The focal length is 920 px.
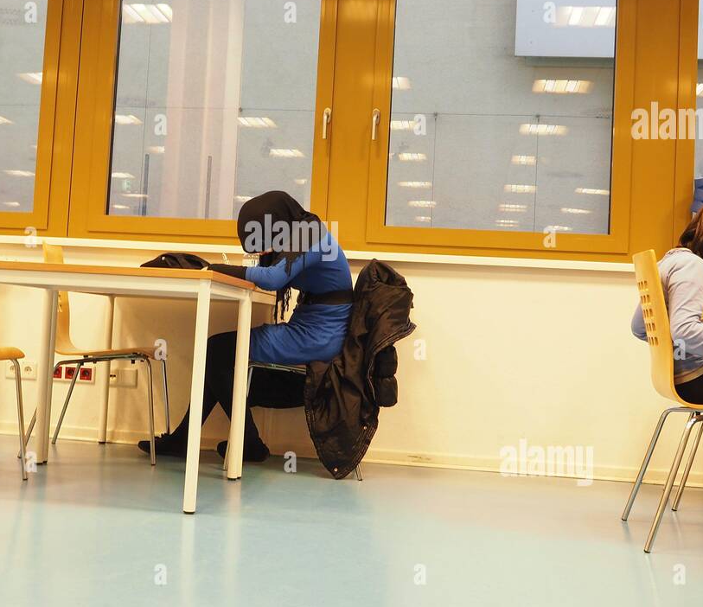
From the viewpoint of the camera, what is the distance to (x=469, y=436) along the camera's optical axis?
13.6 ft

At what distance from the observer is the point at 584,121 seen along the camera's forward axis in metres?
4.27

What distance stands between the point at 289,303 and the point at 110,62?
4.90ft

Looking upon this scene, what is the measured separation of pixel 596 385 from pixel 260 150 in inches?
73.6

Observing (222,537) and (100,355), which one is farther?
(100,355)

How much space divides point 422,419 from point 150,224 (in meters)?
1.57

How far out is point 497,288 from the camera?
414 centimetres

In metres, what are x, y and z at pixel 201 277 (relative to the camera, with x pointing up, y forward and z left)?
(0.08, 2.75, 0.45)

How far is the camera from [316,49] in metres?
4.36

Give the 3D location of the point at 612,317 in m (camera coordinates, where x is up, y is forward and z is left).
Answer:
(-0.06, 4.10, -1.13)

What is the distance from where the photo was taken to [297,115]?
14.3ft

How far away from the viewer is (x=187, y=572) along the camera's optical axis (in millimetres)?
2048

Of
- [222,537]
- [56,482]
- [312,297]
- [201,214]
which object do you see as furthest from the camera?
[201,214]

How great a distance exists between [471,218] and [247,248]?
1.16 metres

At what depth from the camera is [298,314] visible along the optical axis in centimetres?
371

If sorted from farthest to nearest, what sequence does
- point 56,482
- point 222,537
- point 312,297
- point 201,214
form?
point 201,214, point 312,297, point 56,482, point 222,537

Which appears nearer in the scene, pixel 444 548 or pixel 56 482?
pixel 444 548

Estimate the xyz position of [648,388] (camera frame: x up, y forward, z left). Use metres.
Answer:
(-0.36, 4.07, -1.28)

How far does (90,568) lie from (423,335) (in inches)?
92.3

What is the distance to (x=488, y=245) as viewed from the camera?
4.22 meters

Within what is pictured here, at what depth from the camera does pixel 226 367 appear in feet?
12.5

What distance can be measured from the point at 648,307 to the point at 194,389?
1.35m

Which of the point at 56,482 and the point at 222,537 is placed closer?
the point at 222,537
